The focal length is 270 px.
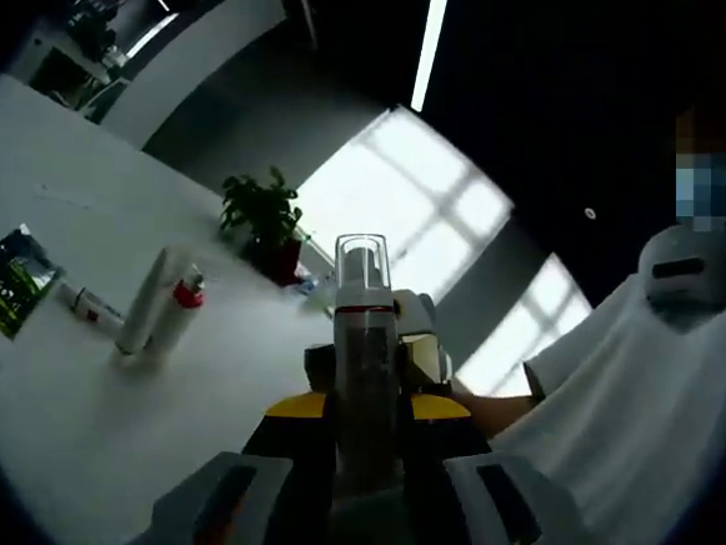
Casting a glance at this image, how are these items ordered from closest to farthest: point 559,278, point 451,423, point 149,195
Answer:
point 451,423 < point 149,195 < point 559,278

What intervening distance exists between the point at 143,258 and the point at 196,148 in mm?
2951

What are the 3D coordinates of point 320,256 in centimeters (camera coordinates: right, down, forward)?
(-40.0, -14.8, 247.4)

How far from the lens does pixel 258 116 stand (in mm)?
2488

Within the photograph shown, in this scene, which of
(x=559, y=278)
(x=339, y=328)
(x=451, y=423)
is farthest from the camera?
(x=559, y=278)

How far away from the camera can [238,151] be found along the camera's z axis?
248.1cm

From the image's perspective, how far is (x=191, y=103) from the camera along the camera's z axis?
2.43 m

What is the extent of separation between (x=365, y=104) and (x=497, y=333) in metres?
2.86

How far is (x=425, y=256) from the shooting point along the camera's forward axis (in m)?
2.52

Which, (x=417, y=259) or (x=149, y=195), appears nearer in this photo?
(x=149, y=195)

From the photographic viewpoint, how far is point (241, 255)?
0.98 m

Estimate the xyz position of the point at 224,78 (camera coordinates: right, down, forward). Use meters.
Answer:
(-1.840, -2.603, 2.458)

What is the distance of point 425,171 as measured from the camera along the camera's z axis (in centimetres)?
253.4

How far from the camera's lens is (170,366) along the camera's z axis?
0.938ft

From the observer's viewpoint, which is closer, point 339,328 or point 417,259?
point 339,328

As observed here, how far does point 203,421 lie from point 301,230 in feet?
7.70

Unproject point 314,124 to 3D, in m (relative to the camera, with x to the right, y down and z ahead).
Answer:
(-0.522, -1.603, 2.515)

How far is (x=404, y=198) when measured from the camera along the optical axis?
2.53 m

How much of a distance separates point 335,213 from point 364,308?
2.51 metres

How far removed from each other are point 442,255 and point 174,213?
229.7 cm

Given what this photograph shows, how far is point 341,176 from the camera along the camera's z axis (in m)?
2.54

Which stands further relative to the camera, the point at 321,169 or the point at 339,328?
the point at 321,169

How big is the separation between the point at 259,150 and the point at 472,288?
2.65m
